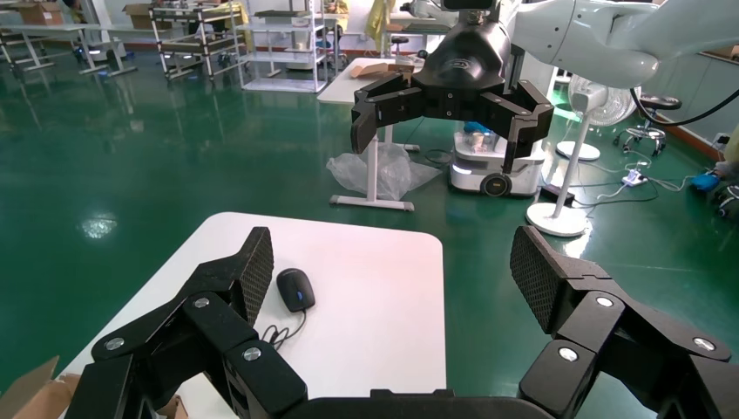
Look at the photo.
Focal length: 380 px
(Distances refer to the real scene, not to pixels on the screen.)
- distance the point at x=549, y=298 to the point at x=108, y=353: 12.6 centimeters
- the point at x=108, y=353 camera range: 9.0 centimeters
- the point at x=549, y=298 depth estimate: 12.4 centimeters
- distance from camera to the point at x=172, y=314: 10.3 centimeters
- estimated depth of the point at x=294, y=295: 69.0 centimeters
- 3D distance between the point at x=172, y=314 and the point at x=294, y=295: 60.5 centimeters
